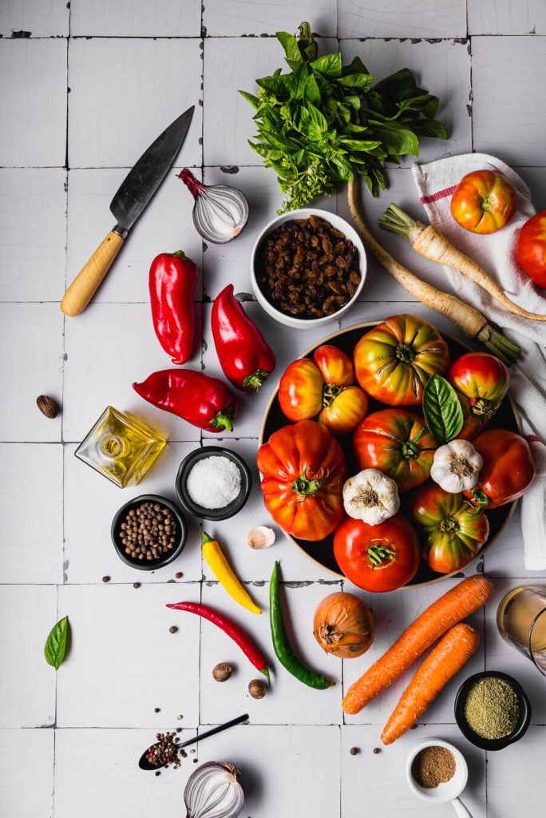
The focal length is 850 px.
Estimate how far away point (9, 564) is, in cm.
93.1
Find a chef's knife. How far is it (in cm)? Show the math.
Pixel: (128, 210)
Edges: (67, 313), (193, 105)
Size in the image = sqrt((193 - 67)^2 + (313 - 105)^2) = 243 px
Physical size: about 26.1 cm
Distance = focal length * physical size / size in the image = 850 * 26.1 / 243 = 91.3 cm
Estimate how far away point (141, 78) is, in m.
0.931
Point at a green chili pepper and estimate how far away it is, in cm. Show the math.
Pixel: (285, 645)
Edges: (275, 562), (318, 689)
Size in the image = sqrt((318 - 275)^2 + (689 - 562)^2) = 134 px
Physical size: about 14.2 cm
Distance = focal length * physical size / size in the image = 850 * 14.2 / 134 = 90.1 cm
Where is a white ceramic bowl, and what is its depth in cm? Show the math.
Pixel: (334, 224)
Edges: (281, 323), (331, 212)
Size in the image = sqrt((331 - 281)^2 + (323 - 212)^2) = 122 px
Physical size: about 12.2 cm
Distance = focal length * physical size / size in the image = 850 * 12.2 / 122 = 85.0 cm
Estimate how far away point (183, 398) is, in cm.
88.3
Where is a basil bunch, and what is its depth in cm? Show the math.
Pixel: (336, 121)
Edges: (256, 121), (444, 126)
Size in the image = sqrt((444 - 256)^2 + (126 - 121)^2) = 188 px
Physical size: about 19.0 cm
Distance = focal length * physical size / size in the image = 850 * 19.0 / 188 = 85.9 cm
